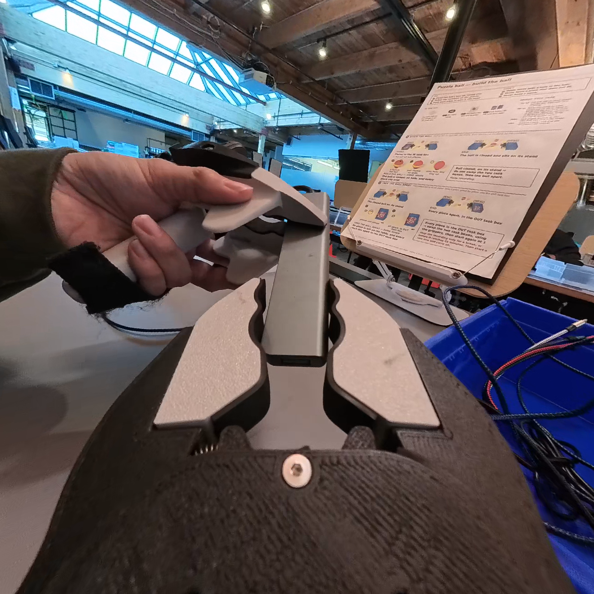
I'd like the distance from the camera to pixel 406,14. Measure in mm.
2957 mm.
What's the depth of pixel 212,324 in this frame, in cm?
The depth is 9 cm.
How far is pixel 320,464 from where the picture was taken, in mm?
That's 51 mm.
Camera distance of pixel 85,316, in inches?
About 11 in from the camera.
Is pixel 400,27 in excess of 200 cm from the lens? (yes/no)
yes
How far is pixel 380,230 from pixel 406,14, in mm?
Somewhere around 4200 mm.
